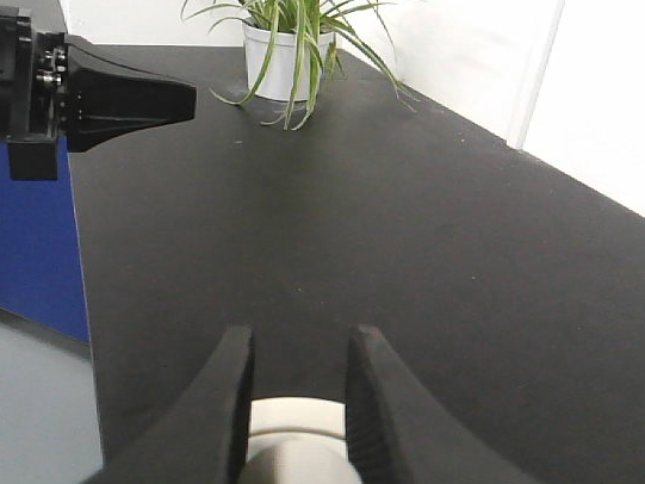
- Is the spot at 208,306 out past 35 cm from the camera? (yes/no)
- Yes.
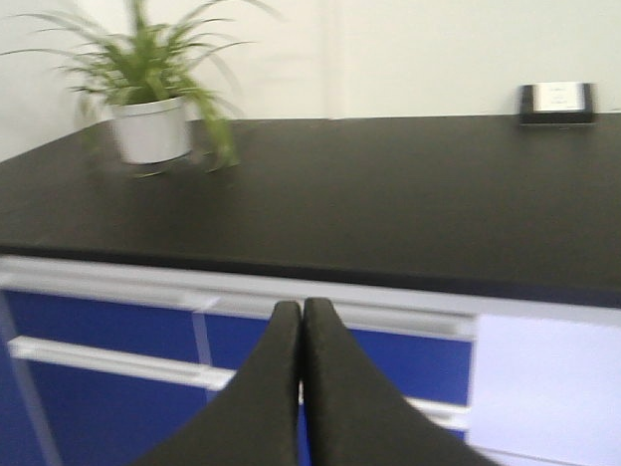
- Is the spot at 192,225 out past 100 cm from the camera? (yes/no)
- No.
